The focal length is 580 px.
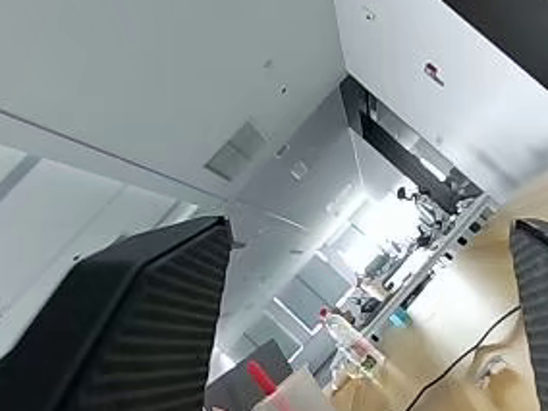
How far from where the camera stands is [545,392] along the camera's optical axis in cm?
8.3

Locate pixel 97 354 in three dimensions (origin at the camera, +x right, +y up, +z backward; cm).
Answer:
(-1.9, -1.6, -6.8)

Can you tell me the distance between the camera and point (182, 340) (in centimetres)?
8.7

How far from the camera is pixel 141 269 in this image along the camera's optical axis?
7.9cm

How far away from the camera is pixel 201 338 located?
0.09m

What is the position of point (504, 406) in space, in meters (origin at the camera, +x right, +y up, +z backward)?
(0.227, -0.200, -0.548)

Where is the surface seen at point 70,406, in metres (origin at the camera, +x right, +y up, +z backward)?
(-0.020, -0.020, -0.063)

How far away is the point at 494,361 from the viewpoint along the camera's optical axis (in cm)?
67.1

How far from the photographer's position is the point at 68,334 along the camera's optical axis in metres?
0.07

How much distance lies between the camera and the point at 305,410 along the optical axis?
69.0cm

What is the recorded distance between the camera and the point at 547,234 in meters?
0.08

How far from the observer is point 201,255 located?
94mm
